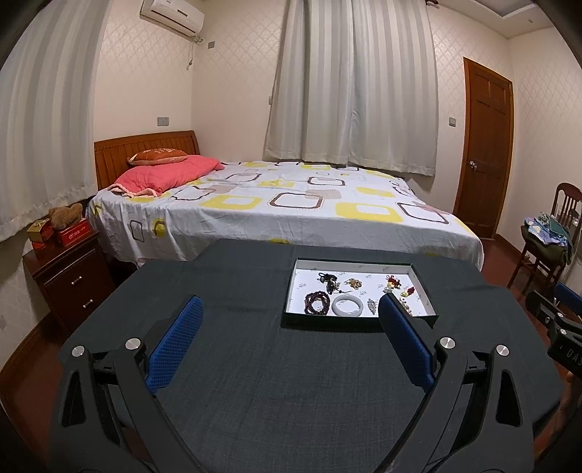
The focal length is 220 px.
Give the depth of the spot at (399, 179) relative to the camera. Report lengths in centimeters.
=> 179.8 centimeters
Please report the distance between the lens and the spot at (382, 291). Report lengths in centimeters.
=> 51.1 centimeters
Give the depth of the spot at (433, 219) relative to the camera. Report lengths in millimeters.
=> 806 millimeters
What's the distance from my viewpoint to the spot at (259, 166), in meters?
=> 1.880 meters
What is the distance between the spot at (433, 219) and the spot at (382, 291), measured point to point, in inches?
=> 20.3 inches
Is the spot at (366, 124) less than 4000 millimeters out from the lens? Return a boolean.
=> True
